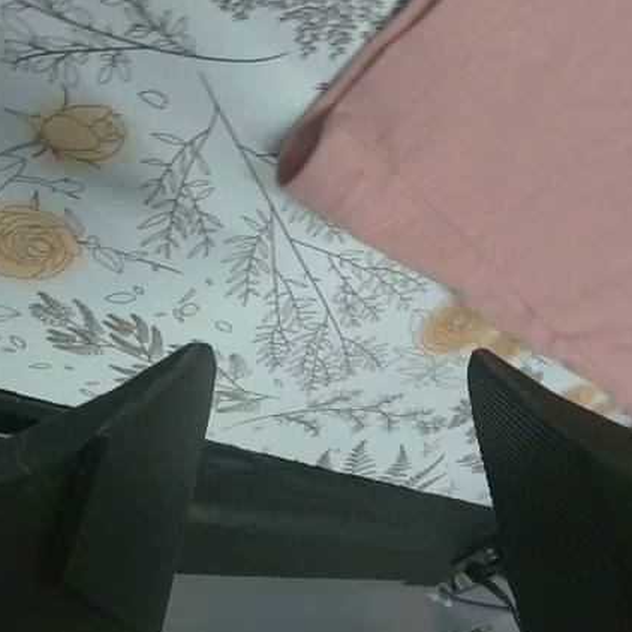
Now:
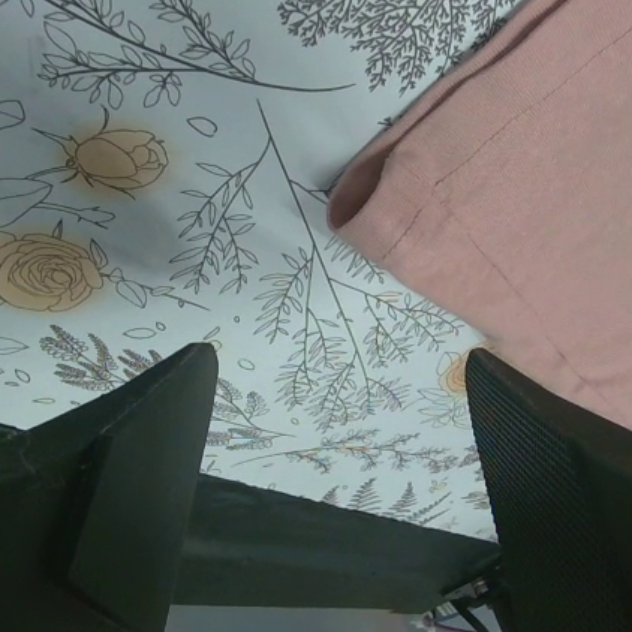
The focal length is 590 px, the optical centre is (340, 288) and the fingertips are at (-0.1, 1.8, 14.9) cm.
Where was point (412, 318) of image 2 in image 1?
[377, 276]
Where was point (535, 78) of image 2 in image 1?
[455, 38]
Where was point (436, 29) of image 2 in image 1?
out of view
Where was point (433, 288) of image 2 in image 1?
[389, 244]
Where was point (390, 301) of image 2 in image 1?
[352, 260]
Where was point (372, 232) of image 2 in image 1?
[318, 192]
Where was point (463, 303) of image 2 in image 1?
[421, 258]
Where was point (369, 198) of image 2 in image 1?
[311, 159]
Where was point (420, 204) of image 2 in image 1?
[362, 163]
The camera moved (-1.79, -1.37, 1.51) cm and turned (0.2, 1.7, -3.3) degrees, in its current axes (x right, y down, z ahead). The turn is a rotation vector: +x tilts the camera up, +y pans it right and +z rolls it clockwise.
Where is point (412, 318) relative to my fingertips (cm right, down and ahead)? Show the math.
Match in image 1: (377, 276)
Lens distortion: small
Corrected for the turn = (377, 276) rotated by (-0.2, -1.7, 3.3) degrees = (360, 280)
Disparity in x = 360 - 412 = -52 px
Pixels from centre = 360 - 340 = 20 px
Depth = (focal length * move right - pixels from centre * move ahead) / disparity = (590 * (-1.79) - 20 * 1.51) / (-52) = (-1056.1 - 30.2) / (-52) = -1086.3 / (-52) = 20.9 cm
Right of the camera = (x - centre x) * depth / focal length = (412 - 340) * 20.9 / 590 = 2.6 cm
Down from the camera = (y - centre y) * depth / focal length = (318 - 288) * 20.9 / 590 = 1.1 cm
Offset = (right, down, depth) - fingertips = (2.6, 1.1, 20.9) - (-0.1, 1.8, 14.9) = (2.7, -0.7, 6.0) cm
Between the fingers? no
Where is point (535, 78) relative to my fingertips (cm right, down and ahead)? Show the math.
Match in image 1: (455, 38)
Lens distortion: small
Corrected for the turn = (455, 38) rotated by (-0.2, -1.7, 3.3) degrees = (451, 48)
Disparity in x = 451 - 535 = -84 px
Pixels from centre = 451 - 340 = 111 px
Depth = (focal length * move right - pixels from centre * move ahead) / disparity = (590 * (-1.79) - 111 * 1.51) / (-84) = (-1056.1 - 167.61) / (-84) = -1223.71 / (-84) = 14.6 cm
Right of the camera = (x - centre x) * depth / focal length = (535 - 340) * 14.6 / 590 = 4.8 cm
Down from the camera = (y - centre y) * depth / focal length = (78 - 288) * 14.6 / 590 = -5.2 cm
Offset = (right, down, depth) - fingertips = (4.8, -5.2, 14.6) - (-0.1, 1.8, 14.9) = (4.9, -7.0, -0.3) cm
Between the fingers? no
